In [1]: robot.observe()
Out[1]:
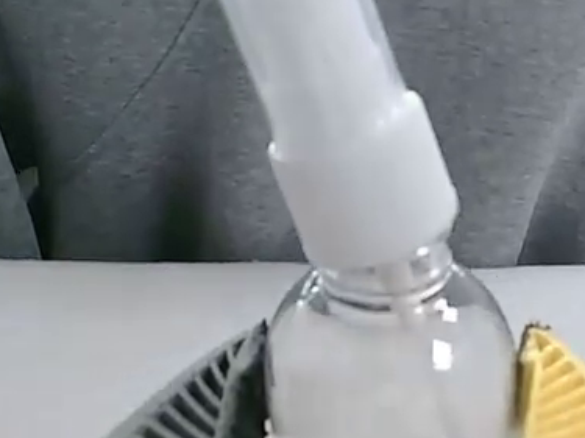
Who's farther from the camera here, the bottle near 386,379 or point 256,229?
point 256,229
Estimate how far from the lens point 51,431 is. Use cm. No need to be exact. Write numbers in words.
thirty-three centimetres
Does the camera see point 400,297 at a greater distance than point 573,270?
no
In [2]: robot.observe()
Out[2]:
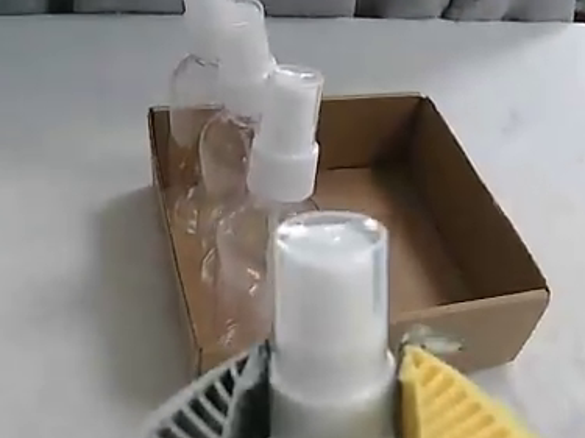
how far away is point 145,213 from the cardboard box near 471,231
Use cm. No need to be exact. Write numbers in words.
seventeen centimetres
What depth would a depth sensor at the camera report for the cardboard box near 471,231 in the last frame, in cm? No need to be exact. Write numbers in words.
thirty-six centimetres
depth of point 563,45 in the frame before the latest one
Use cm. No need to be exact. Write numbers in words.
thirty-seven centimetres
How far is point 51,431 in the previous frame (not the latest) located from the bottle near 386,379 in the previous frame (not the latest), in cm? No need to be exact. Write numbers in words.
twenty-six centimetres
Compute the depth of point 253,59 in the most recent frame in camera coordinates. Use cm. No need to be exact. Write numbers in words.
twenty-six centimetres
